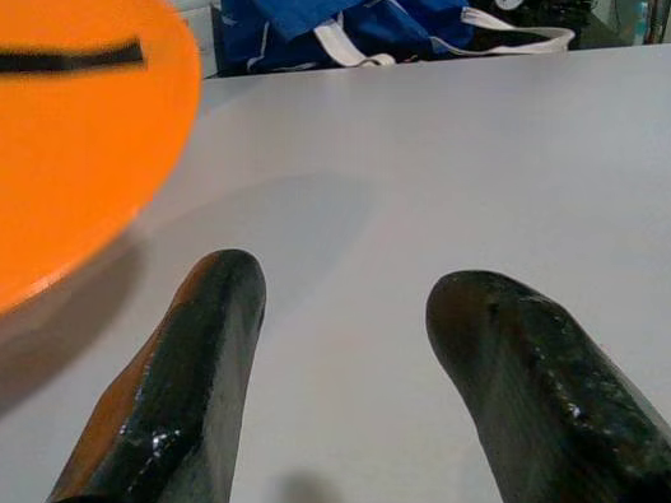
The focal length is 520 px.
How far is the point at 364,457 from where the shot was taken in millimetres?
148

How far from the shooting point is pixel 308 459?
0.150 m

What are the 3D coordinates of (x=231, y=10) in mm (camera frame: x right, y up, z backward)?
(-167, 384, -820)

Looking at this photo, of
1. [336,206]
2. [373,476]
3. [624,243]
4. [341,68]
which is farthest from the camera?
[341,68]

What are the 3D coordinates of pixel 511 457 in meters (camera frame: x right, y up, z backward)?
(0.026, -0.030, -0.076)

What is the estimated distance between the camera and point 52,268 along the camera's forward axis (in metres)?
0.150

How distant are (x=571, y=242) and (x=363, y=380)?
0.420 feet

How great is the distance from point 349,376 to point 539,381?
4.53 inches

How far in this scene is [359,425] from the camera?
6.20 inches

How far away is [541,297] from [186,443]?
0.056 meters

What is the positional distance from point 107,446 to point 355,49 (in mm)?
773

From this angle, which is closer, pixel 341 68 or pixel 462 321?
pixel 462 321

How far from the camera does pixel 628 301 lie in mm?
199

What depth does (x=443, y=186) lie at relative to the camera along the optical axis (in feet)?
1.035

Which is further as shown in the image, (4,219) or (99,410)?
(4,219)

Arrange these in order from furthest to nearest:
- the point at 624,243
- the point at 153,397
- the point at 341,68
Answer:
the point at 341,68, the point at 624,243, the point at 153,397

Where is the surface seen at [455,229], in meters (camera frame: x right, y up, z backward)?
(0.061, 0.011, -0.265)

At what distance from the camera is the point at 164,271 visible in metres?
0.260

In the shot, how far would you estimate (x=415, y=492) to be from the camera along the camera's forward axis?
136 mm

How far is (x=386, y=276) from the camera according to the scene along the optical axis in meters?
0.234

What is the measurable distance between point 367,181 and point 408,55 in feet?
1.667

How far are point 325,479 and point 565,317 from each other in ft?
0.310

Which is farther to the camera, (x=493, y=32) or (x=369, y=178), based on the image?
(x=493, y=32)
